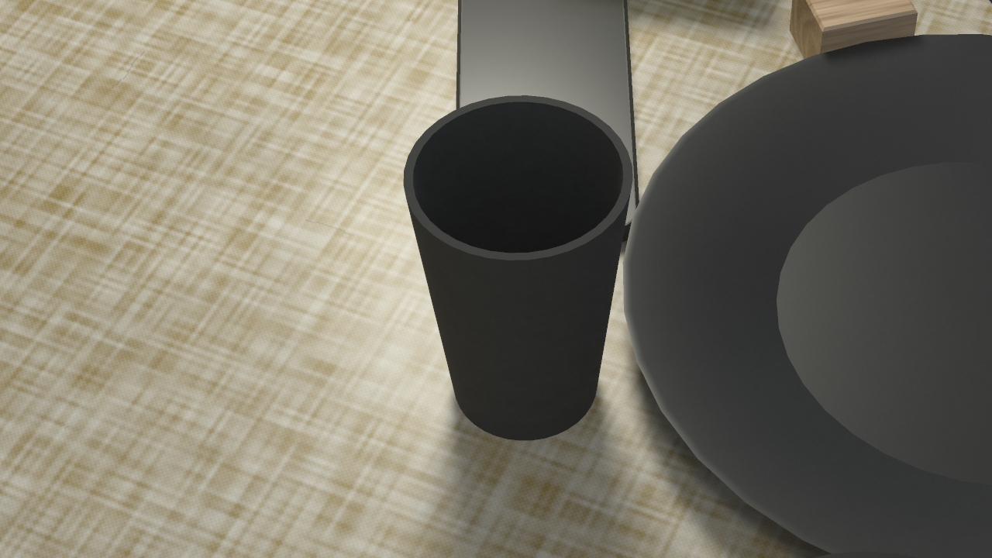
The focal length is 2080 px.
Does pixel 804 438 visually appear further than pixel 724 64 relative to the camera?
No

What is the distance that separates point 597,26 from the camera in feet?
2.753

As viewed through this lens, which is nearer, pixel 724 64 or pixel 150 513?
pixel 150 513

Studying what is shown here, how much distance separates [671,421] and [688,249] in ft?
0.272

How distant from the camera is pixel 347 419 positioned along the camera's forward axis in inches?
28.40

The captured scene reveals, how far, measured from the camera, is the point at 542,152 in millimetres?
685

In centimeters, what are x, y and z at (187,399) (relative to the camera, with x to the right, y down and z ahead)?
(-10.8, 4.2, 73.0)

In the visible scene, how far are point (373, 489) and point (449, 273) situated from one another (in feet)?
0.311

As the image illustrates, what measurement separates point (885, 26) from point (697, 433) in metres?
0.210

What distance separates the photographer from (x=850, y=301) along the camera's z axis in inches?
29.29

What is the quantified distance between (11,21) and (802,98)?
0.329 meters

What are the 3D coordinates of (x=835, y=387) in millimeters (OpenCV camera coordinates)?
(117, 38, 718)

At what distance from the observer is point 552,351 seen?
671 millimetres

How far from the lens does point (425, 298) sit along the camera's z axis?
2.483 ft

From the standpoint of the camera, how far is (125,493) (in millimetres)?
704

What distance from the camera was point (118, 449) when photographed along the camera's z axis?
28.20 inches
